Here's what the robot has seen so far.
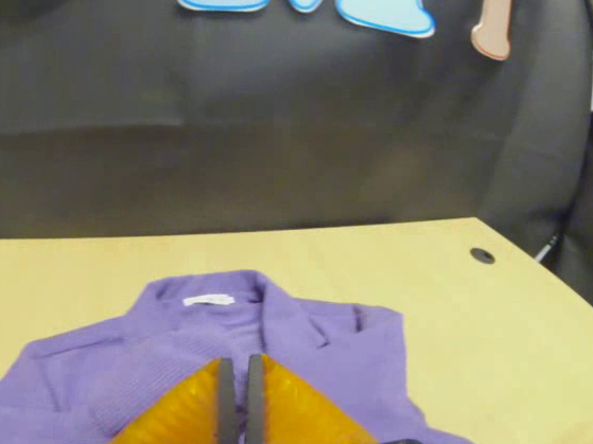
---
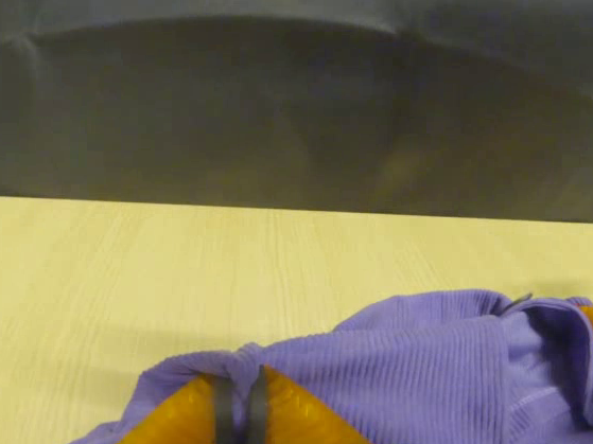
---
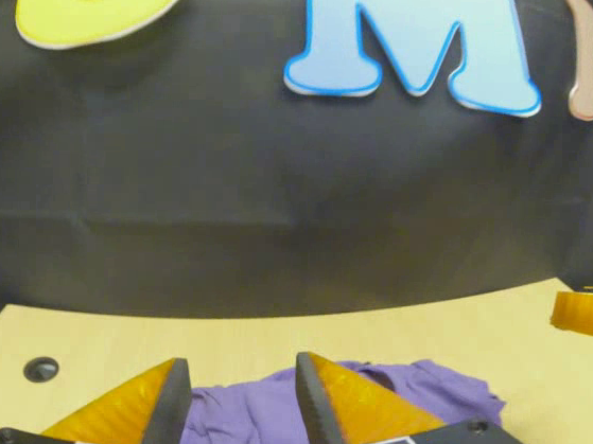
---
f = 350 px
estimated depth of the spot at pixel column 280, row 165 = 433 mm.
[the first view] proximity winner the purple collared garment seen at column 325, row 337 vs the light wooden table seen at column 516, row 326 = The purple collared garment.
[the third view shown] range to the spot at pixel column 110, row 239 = 438 mm.
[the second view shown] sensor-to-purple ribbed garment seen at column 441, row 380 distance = 143 mm.
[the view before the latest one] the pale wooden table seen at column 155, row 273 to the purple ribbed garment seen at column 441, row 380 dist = 202 mm.
